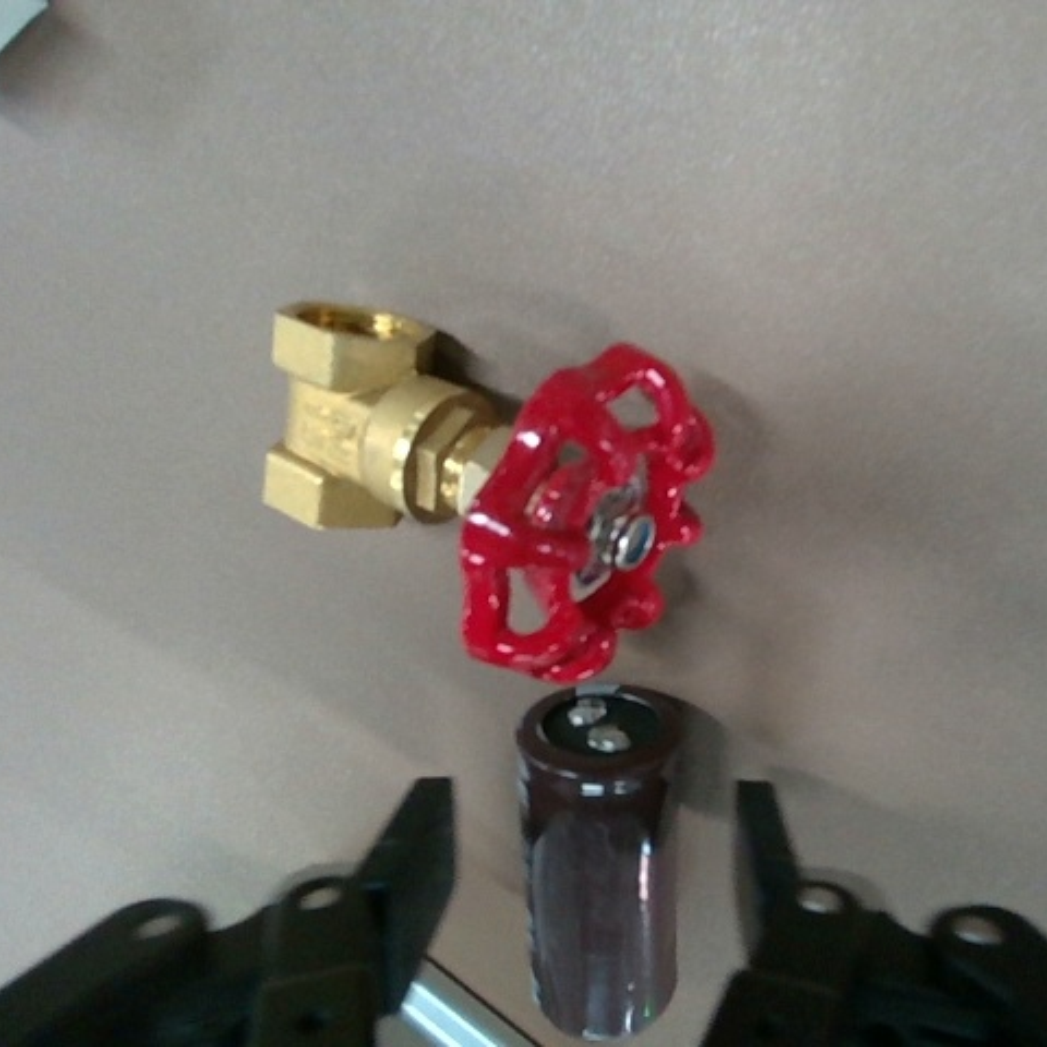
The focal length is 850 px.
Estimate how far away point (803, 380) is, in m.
0.137
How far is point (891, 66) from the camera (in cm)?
12.0
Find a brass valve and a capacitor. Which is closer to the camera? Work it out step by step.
Brass valve: pixel (494, 491), depth: about 10.6 cm
Capacitor: pixel (592, 875), depth: about 14.5 cm
Comparison: 10.6 < 14.5
Closer to the camera: brass valve
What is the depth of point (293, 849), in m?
0.204
